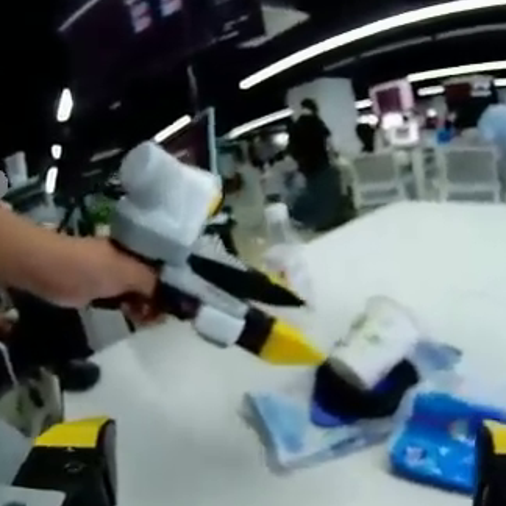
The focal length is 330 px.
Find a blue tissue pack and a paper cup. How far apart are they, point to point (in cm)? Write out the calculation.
Blue tissue pack: pixel (433, 450), depth ≈ 22.2 cm
Paper cup: pixel (384, 336), depth ≈ 29.8 cm
Difference across the image ≈ 8.8 cm
Depth difference = 29.8 - 22.2 = 7.6 cm
Total distance = √(difference across the image² + depth difference²) = √(8.8² + 7.6²) = 11.6 cm
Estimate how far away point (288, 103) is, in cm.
474.3
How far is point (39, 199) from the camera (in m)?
3.543
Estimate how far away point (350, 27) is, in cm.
316.9
